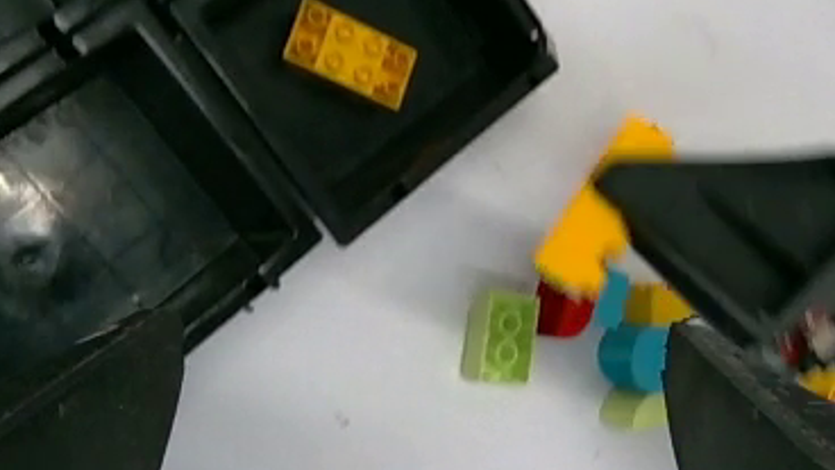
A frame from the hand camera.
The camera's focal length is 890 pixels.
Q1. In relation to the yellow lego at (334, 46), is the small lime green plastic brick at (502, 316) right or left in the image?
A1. right

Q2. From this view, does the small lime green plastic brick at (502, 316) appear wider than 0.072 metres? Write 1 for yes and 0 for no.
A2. 0

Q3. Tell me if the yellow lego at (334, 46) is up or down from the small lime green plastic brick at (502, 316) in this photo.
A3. up

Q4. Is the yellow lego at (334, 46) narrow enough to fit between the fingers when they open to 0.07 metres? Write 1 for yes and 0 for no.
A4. 1

